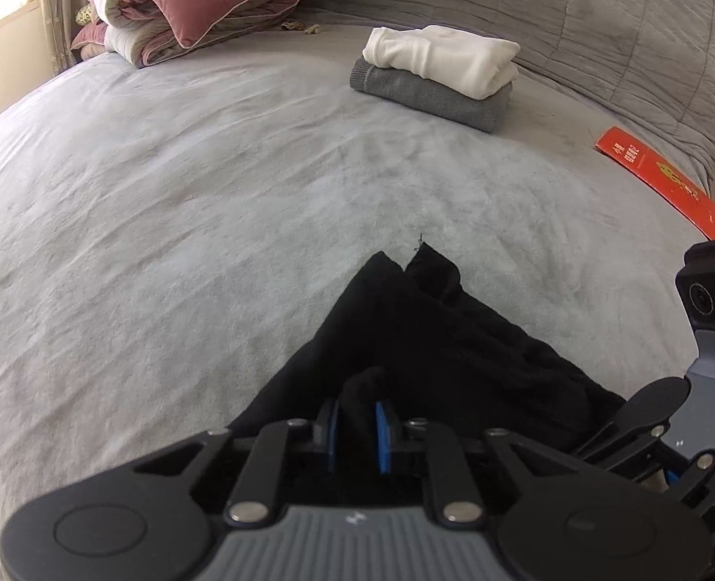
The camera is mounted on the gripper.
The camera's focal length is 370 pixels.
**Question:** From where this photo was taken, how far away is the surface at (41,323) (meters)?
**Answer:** 0.190 metres

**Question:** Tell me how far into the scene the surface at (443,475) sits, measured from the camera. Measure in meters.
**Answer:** 0.069 metres

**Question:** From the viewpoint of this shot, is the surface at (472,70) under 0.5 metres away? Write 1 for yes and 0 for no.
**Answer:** 1

